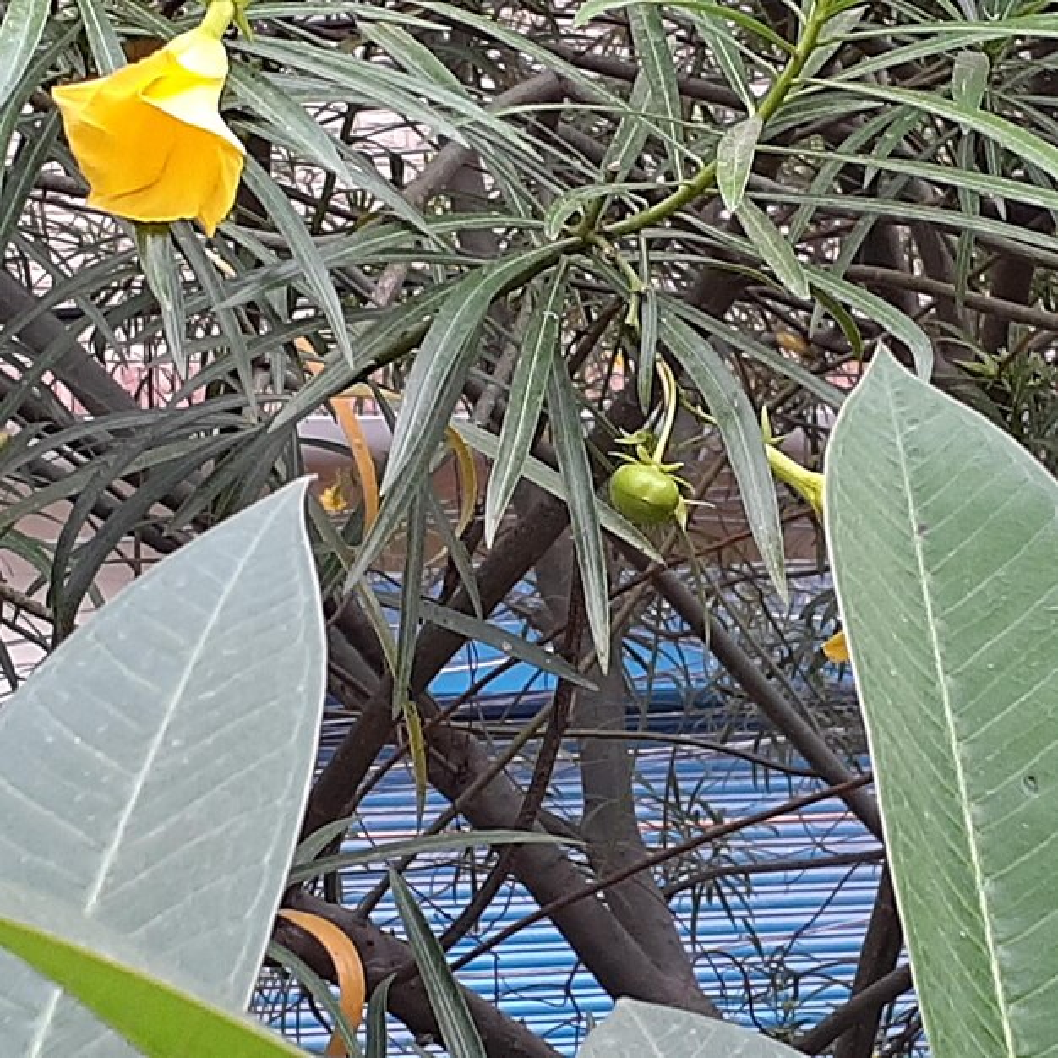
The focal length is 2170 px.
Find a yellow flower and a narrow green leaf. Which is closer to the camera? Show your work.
Yellow flower: at (158, 134), depth ~ 55.2 cm
Narrow green leaf: at (440, 386), depth ~ 61.9 cm
Comparison: 55.2 < 61.9
Closer to the camera: yellow flower
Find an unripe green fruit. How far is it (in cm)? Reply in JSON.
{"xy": [644, 494], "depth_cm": 68.7}
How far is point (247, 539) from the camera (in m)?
0.39
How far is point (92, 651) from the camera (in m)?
0.39
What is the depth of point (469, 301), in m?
0.64
